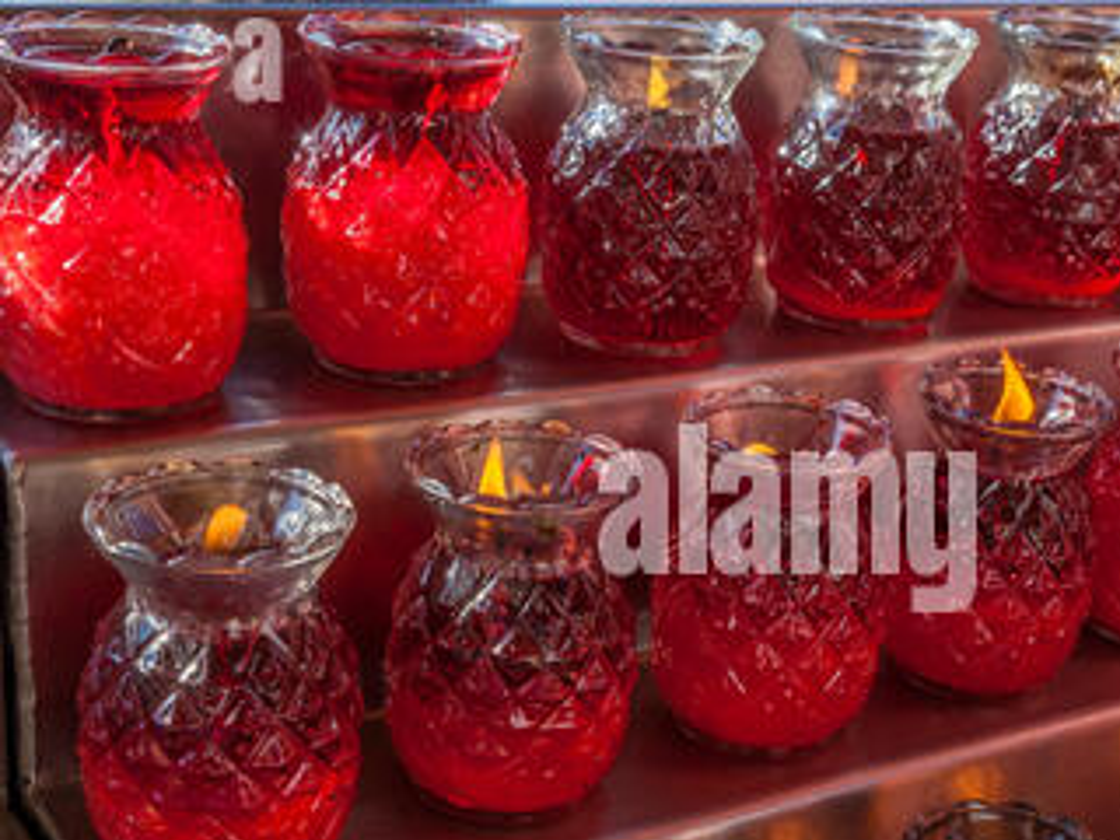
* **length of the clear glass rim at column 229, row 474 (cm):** 6.8
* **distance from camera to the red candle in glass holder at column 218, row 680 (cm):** 68.5
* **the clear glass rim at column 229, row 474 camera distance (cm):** 72.1
